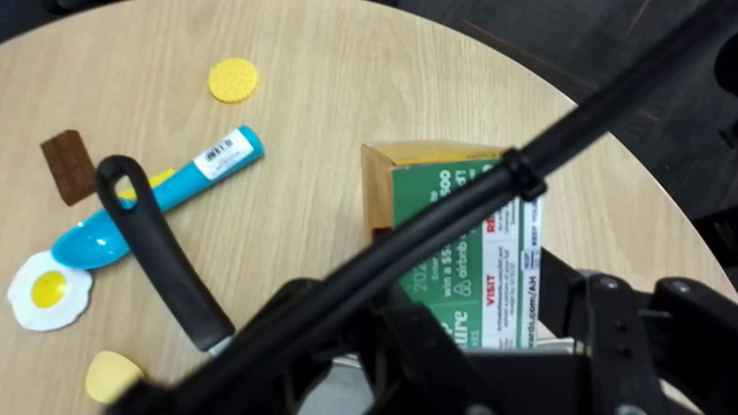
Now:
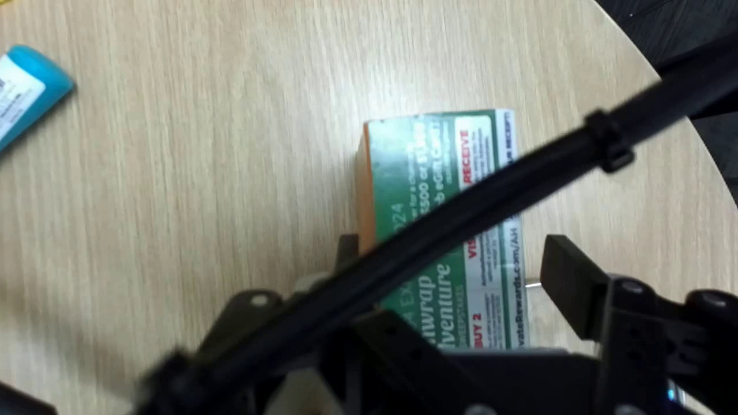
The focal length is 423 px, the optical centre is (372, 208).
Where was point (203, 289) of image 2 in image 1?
hidden
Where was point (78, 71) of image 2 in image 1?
[267, 146]
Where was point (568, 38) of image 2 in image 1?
[601, 166]
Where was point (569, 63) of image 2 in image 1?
[601, 182]
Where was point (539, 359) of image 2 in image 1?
on the gripper
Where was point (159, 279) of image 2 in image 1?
hidden
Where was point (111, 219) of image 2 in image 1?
[262, 240]
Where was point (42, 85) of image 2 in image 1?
[252, 148]
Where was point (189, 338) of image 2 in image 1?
hidden
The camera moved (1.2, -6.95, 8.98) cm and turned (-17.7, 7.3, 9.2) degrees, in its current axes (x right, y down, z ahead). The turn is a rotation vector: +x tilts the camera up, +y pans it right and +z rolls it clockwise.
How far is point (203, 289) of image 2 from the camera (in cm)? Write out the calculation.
Same point in image 1: hidden, so can't triangulate
Estimated depth: about 25.5 cm
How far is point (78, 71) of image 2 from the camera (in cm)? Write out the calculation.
Same point in image 1: (267, 146)
Lens distortion: small
Without the rotation = (267, 146) rotated by (17.7, -7.3, -9.2) degrees = (173, 21)
Shift in x = 173 - 78 = 95 px
Pixels from centre = 173 - 372 = -199 px
Depth = (focal length * move right - pixels from centre * move ahead) / shift = (423 * 1.2 - (-199) * 8.98) / 95 = (507.6 - (-1787.02)) / 95 = 2294.62 / 95 = 24.2 cm
